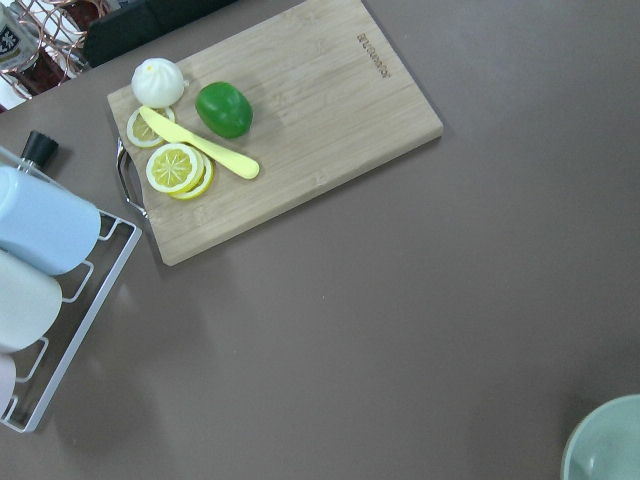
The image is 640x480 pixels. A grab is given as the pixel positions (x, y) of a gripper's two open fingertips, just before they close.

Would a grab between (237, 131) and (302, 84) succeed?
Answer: No

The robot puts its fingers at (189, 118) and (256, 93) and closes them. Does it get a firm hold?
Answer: Yes

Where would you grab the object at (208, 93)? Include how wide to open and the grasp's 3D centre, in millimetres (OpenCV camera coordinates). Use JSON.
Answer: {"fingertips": [[196, 130], [257, 100]], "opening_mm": 75, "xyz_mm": [-103, -140, 512]}

